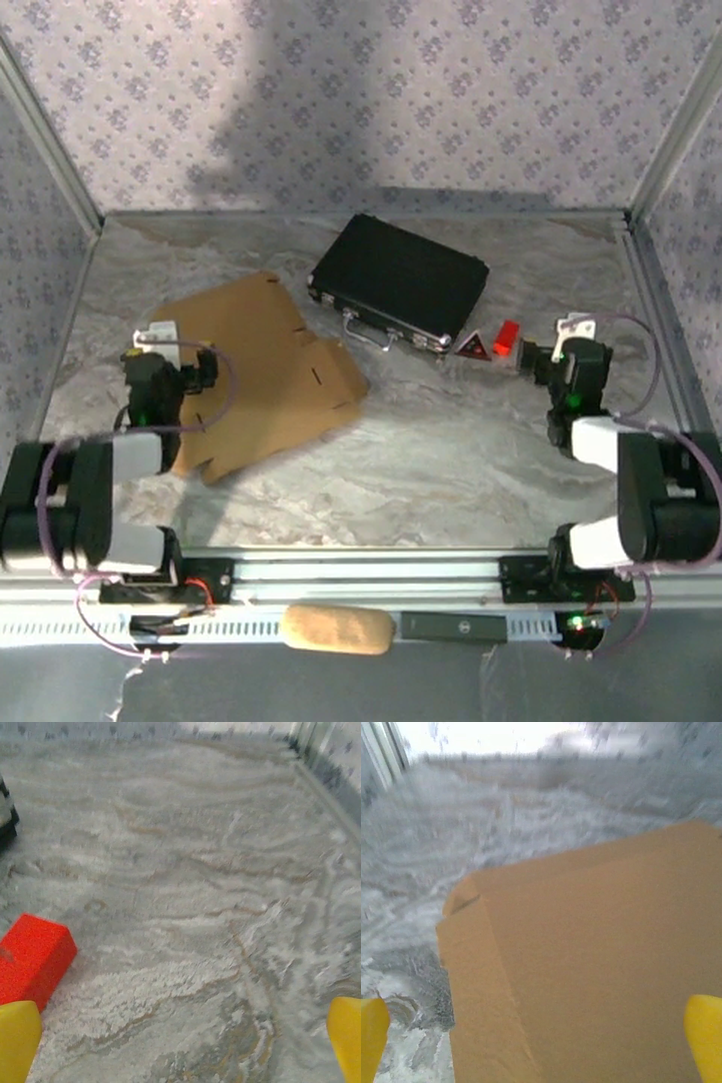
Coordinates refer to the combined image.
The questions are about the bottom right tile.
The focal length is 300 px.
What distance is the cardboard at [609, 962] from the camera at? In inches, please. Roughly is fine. 7
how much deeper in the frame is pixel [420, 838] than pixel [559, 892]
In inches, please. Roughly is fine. 3
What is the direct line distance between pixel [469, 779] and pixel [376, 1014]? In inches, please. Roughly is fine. 14
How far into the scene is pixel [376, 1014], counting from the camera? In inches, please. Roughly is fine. 3
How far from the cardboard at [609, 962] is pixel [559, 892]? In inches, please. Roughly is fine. 3
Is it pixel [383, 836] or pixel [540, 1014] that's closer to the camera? pixel [540, 1014]
